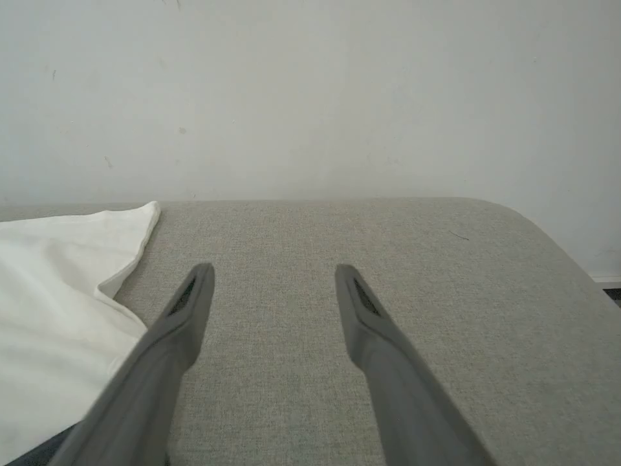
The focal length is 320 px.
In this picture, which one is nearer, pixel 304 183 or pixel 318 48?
pixel 318 48

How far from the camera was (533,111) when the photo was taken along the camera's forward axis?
47.0 centimetres

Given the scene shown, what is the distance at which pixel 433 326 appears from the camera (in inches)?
9.95

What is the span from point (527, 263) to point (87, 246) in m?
0.422

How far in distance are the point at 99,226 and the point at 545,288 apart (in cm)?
43.5

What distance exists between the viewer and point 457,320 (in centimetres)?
26.0

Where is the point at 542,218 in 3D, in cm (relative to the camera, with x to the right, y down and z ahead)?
(41.1, -2.6, 60.5)

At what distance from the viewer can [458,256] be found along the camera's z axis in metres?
0.325

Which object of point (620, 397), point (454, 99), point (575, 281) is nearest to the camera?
point (620, 397)

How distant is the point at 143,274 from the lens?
0.866ft

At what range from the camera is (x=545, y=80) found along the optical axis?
442 mm

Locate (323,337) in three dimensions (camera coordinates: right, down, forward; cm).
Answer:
(0.9, 7.5, 23.2)

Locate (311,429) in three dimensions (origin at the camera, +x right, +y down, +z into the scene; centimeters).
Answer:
(0.0, 11.3, 18.4)

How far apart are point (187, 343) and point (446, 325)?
0.224 m

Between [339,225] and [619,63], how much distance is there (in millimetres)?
436

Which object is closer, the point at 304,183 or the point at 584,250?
the point at 304,183

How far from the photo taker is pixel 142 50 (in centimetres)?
36.9

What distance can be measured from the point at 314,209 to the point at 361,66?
0.640 feet

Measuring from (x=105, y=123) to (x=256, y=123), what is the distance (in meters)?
0.216

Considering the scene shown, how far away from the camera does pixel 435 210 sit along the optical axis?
395 millimetres

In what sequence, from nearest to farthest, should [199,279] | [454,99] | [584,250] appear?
1. [199,279]
2. [454,99]
3. [584,250]

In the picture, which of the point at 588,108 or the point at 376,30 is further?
the point at 588,108

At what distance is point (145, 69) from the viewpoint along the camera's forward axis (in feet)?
1.261
